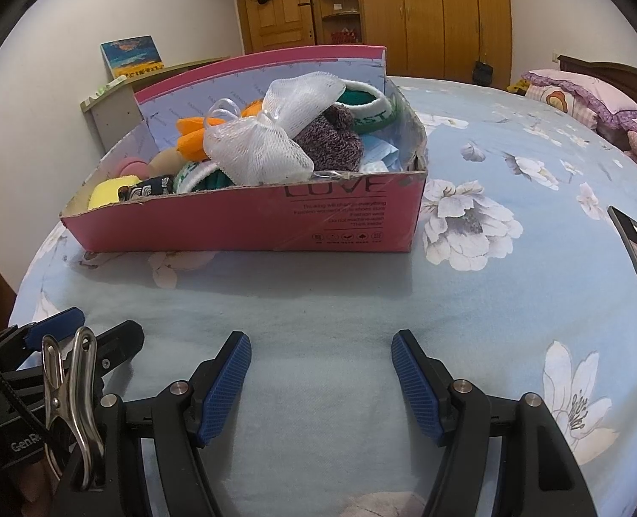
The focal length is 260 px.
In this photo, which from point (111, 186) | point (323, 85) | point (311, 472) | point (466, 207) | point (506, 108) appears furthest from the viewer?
point (506, 108)

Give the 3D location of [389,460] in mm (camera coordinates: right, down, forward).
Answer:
(26, 75, 73)

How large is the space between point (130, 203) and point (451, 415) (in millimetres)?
180

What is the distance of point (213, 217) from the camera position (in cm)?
12.9

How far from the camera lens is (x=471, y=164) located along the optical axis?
183 mm

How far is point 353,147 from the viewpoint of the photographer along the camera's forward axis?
0.433ft

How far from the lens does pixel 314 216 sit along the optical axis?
0.12 m

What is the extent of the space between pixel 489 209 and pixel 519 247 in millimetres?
35

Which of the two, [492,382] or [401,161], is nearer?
[492,382]

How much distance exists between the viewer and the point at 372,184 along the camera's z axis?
109 millimetres

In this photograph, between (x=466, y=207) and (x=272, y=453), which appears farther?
(x=466, y=207)

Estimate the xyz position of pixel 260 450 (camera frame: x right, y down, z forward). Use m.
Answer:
(-0.023, 0.074, 0.080)

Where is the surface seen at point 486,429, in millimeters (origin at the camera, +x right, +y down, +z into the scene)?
(46, 47, 49)

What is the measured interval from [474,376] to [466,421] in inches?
1.64

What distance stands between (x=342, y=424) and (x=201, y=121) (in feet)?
0.59

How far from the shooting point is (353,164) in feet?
0.45

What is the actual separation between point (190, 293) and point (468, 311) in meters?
0.15

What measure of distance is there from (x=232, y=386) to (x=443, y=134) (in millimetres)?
275

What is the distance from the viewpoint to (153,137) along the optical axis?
0.828ft

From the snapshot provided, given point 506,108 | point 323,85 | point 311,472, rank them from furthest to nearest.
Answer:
point 506,108
point 323,85
point 311,472

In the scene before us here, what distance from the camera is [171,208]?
12.5 centimetres

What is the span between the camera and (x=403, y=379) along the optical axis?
3.56 inches

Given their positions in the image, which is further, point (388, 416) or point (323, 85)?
point (323, 85)
